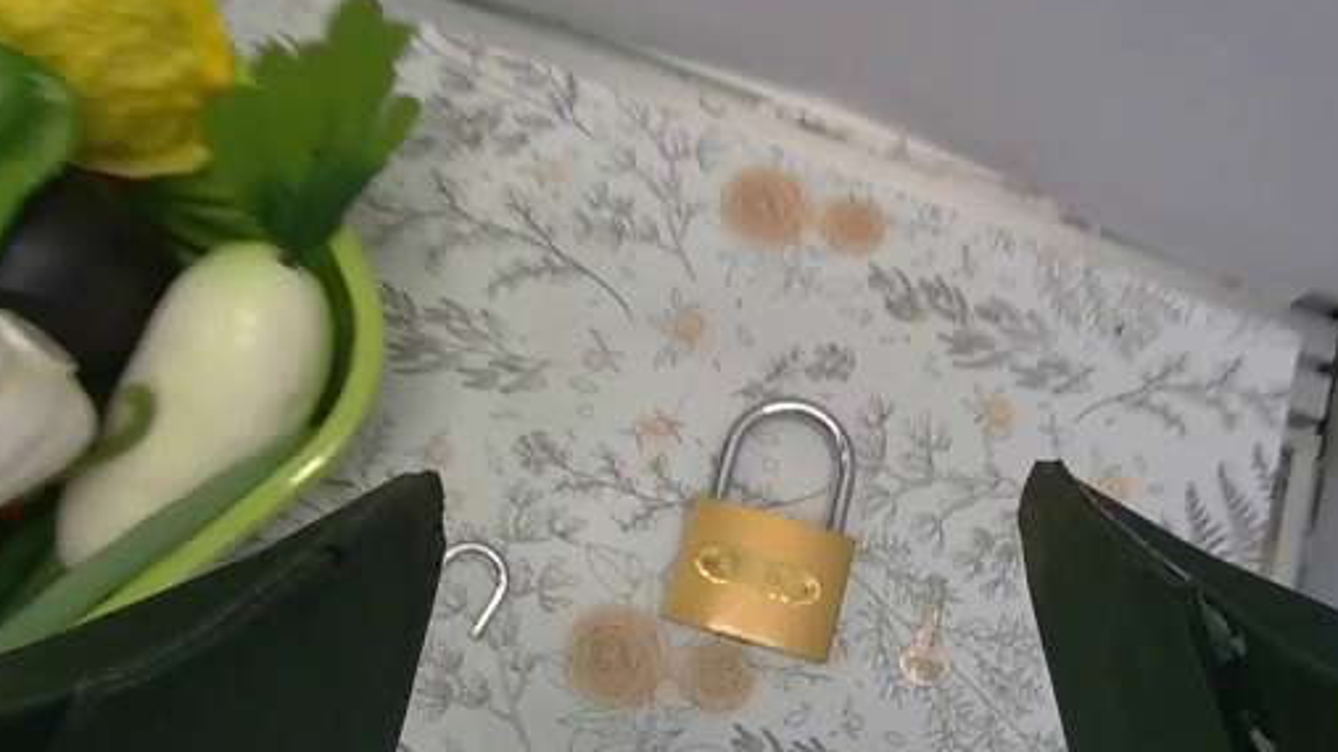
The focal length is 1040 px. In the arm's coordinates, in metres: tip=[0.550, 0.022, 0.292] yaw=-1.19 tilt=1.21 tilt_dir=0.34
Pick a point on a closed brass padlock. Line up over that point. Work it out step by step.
Closed brass padlock: pixel (766, 568)
Spot straight below the gripper: (667, 637)
Error right in the picture ~ 0.037 m
Error up in the picture ~ 0.025 m
Picture right, in the arm's axes = (cos(yaw), sin(yaw)) = (cos(-1.19), sin(-1.19)) = (0.372, -0.928)
Picture up, in the arm's axes = (-sin(yaw), cos(yaw)) = (0.928, 0.372)
Move = error right * picture right + error up * picture up = 0.037 * (0.372, -0.928) + 0.025 * (0.928, 0.372) = (0.037, -0.025) m
Target = tip + move = (0.550, 0.022) + (0.037, -0.025) = (0.587, -0.003) m
Distance to move = sqrt(0.037**2 + (-0.025)**2) = 0.045 m
Lined up before moving (within 0.02 m)? 0.045 >= 0.02, so no
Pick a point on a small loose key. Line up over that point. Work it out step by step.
Small loose key: pixel (924, 642)
Spot straight below the gripper: (667, 637)
Error right in the picture ~ 0.103 m
Error up in the picture ~ 0.000 m
Picture right, in the arm's axes = (cos(yaw), sin(yaw)) = (cos(-1.19), sin(-1.19)) = (0.372, -0.928)
Picture up, in the arm's axes = (-sin(yaw), cos(yaw)) = (0.928, 0.372)
Move = error right * picture right + error up * picture up = 0.103 * (0.372, -0.928) + 0.000 * (0.928, 0.372) = (0.038, -0.096) m
Target = tip + move = (0.550, 0.022) + (0.038, -0.096) = (0.588, -0.074) m
Distance to move = sqrt(0.038**2 + (-0.096)**2) = 0.103 m
Lined up before moving (within 0.02 m)? 0.103 >= 0.02, so no
